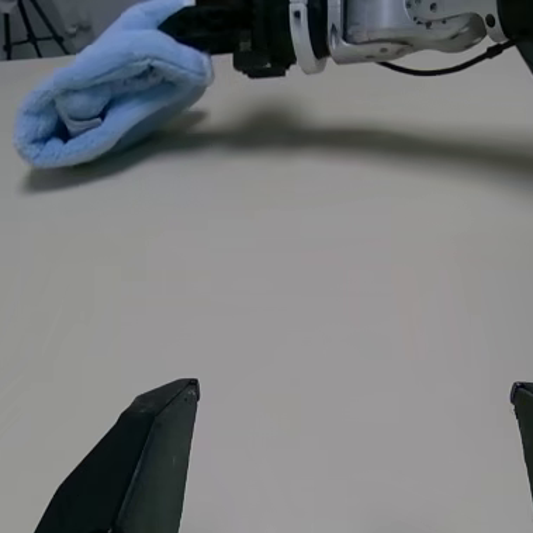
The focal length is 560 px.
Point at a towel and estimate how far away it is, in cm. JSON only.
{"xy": [134, 78], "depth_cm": 43.3}
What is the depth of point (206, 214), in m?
0.397
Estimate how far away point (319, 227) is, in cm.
37.3
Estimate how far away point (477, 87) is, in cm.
54.2
